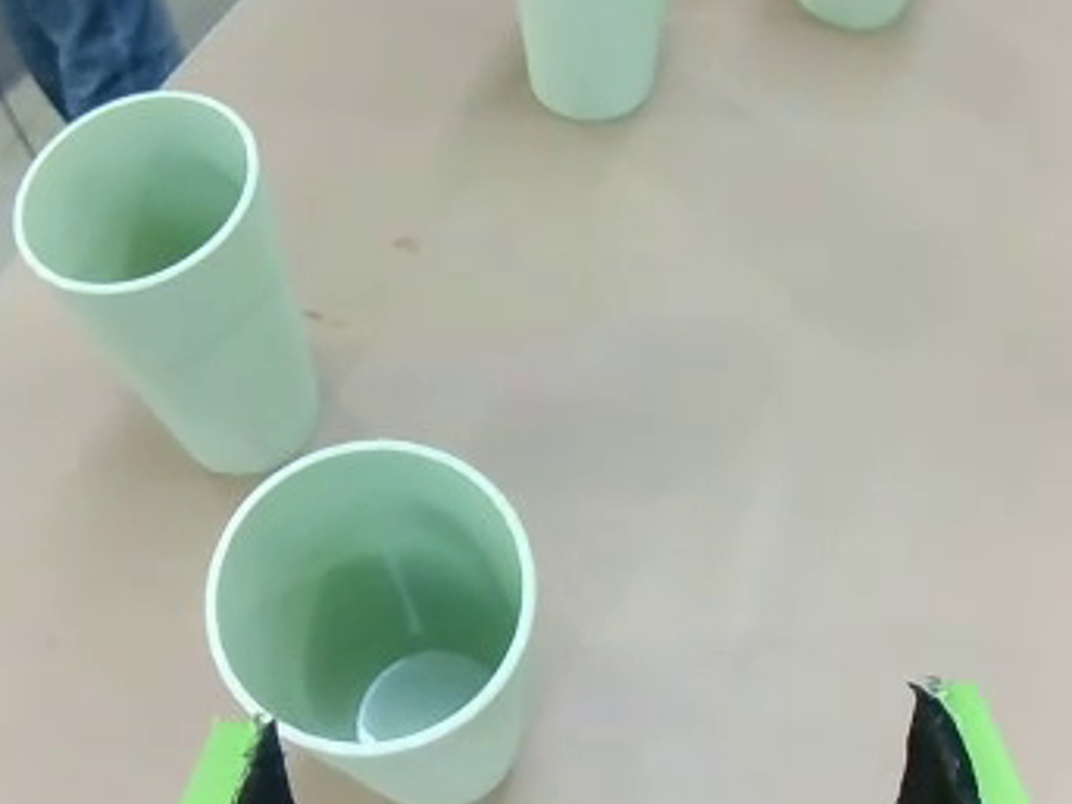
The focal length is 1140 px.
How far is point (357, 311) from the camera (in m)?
0.532
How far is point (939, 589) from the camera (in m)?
0.441
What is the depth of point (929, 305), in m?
0.510
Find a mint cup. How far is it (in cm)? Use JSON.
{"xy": [142, 217], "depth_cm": 42.5}
